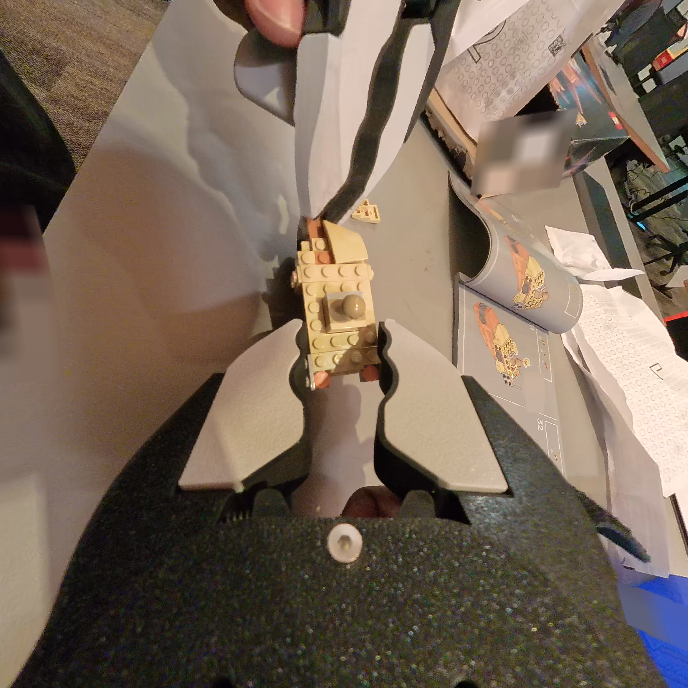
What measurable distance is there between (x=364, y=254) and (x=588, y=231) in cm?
50.6

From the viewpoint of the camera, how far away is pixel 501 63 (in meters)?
0.297

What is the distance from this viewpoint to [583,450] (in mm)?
270

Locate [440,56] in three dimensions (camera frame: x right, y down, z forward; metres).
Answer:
(0.047, -0.141, 0.141)

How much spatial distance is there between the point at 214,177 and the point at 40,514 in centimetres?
18.1

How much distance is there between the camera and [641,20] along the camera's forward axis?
7.147ft

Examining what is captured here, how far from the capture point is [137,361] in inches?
5.14

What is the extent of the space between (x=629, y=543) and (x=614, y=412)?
0.266 m

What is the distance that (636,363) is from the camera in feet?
0.986

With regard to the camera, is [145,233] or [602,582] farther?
[145,233]

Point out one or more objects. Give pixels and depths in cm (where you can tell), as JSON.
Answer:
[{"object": "tan ball knob", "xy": [353, 307], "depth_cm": 11.2}, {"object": "model", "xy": [337, 287], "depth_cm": 13.3}, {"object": "blue bin", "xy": [662, 614]}, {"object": "open instruction booklet", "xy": [491, 353], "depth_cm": 24.4}]

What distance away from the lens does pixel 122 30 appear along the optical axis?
1112 millimetres

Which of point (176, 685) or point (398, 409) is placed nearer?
point (176, 685)

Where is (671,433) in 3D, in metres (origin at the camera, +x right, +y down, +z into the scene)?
(0.325, 0.089, 0.286)

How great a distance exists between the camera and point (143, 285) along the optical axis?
14.1cm

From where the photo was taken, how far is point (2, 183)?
0.129m

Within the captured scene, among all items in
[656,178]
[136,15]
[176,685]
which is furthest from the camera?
[656,178]

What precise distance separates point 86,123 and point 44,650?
1434 mm
